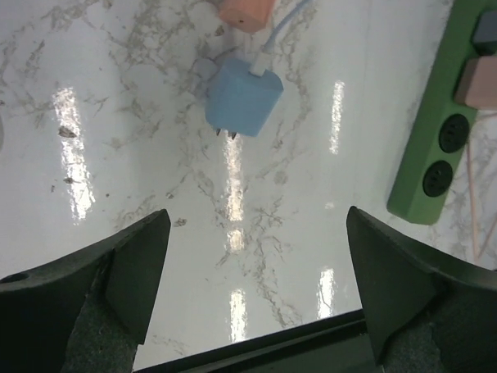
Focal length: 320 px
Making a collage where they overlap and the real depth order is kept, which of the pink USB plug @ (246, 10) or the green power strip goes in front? the pink USB plug
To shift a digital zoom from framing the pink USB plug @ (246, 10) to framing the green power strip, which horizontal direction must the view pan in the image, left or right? right
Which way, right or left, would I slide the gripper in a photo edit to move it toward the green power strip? right
